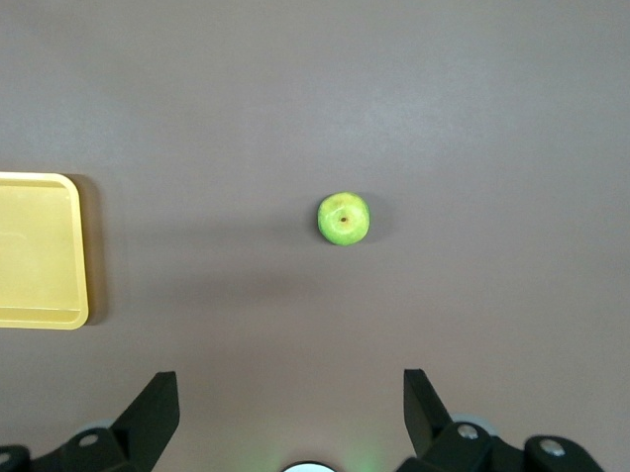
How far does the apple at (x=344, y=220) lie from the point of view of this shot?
around 56 cm
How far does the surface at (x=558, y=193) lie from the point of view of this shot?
around 60 cm
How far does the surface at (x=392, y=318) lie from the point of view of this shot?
around 65 cm
